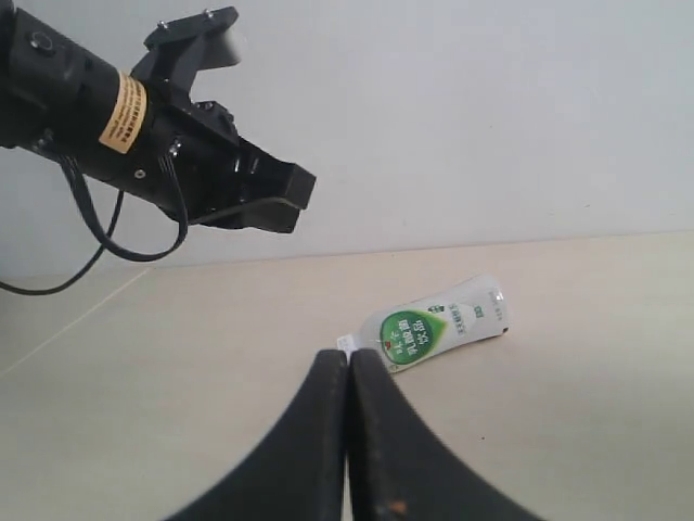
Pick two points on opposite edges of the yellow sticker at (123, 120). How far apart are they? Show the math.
Real span ≈ 4.2 cm
Edges: (115, 150), (136, 80)
Span in pixels = √((136 - 115)² + (150 - 80)²) = 73 px
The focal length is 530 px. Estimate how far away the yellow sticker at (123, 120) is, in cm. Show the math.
Depth = focal length · real span / span in pixels = 530 · 4.2 / 73 = 30.5 cm
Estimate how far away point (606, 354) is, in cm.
49.5
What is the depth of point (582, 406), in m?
0.450
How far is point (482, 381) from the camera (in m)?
0.510
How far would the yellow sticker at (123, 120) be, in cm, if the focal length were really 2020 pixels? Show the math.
Depth = focal length · real span / span in pixels = 2020 · 4.2 / 73 = 116.2 cm
